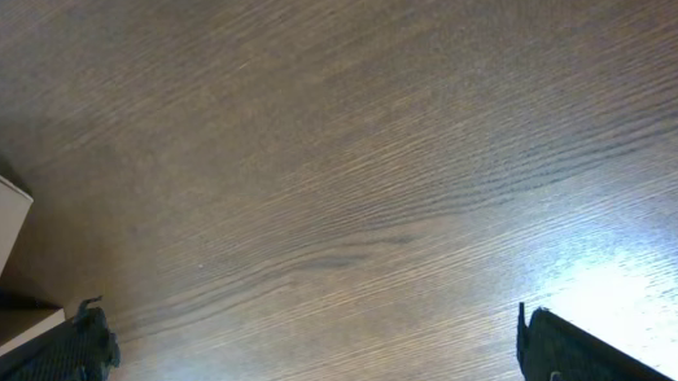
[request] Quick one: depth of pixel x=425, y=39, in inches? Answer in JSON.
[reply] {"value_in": 11.3}
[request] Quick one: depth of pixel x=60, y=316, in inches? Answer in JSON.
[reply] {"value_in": 14.7}
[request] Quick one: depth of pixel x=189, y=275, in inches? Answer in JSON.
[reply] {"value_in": 13.8}
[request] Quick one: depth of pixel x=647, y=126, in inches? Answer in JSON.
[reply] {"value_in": 11.1}
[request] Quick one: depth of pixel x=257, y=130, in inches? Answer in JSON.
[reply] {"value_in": 12.4}
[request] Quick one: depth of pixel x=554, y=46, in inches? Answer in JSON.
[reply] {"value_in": 10.9}
